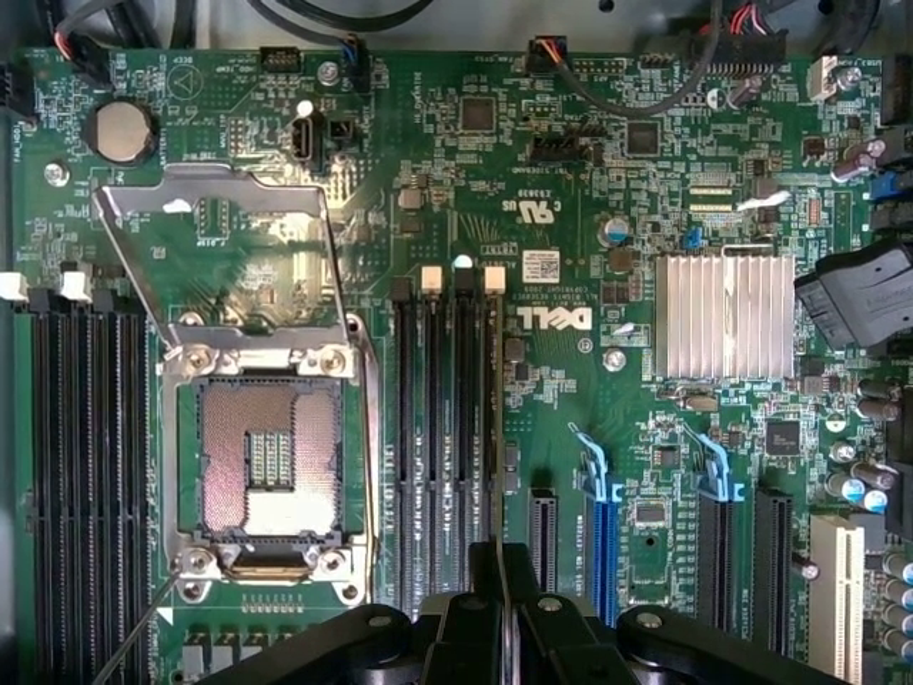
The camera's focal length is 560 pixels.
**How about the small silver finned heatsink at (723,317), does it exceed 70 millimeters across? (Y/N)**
N

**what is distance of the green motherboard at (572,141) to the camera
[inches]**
7.6 inches.

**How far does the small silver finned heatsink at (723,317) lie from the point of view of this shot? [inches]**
About 7.5 inches from the camera.

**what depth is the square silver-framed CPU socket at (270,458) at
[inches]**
Roughly 7.8 inches from the viewpoint.

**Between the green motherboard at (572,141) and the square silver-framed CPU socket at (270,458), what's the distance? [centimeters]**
Around 15.4 centimeters, point to point.

